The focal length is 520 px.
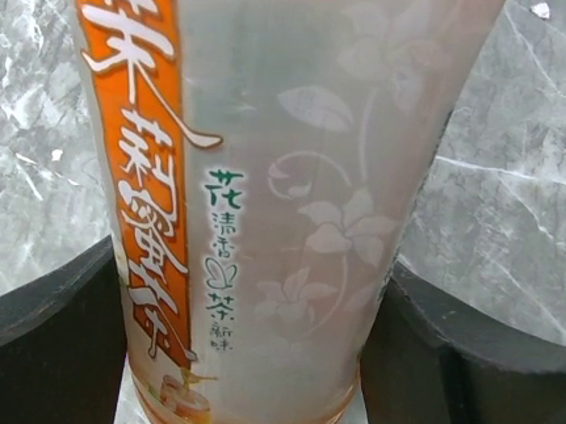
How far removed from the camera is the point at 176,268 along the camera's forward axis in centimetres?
8.8

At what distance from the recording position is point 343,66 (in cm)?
6.1

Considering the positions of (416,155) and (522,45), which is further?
(522,45)

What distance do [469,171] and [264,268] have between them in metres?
0.17

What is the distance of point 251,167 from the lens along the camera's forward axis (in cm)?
7.1

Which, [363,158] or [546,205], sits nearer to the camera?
[363,158]

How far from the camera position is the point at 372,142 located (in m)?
0.07

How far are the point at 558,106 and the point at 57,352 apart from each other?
22.5cm

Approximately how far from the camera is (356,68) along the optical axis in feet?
0.20

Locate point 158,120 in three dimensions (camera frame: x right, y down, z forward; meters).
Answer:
(-0.017, -0.013, 0.069)

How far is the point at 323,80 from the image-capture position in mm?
62

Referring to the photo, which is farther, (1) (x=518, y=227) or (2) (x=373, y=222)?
(1) (x=518, y=227)

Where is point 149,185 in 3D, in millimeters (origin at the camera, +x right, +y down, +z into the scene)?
(-21, -4, 78)

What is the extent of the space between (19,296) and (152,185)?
39 mm

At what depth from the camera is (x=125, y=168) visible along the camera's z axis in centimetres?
7.9

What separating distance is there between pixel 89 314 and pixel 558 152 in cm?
20.3

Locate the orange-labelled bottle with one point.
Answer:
(269,127)

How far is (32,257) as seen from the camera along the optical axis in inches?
9.18
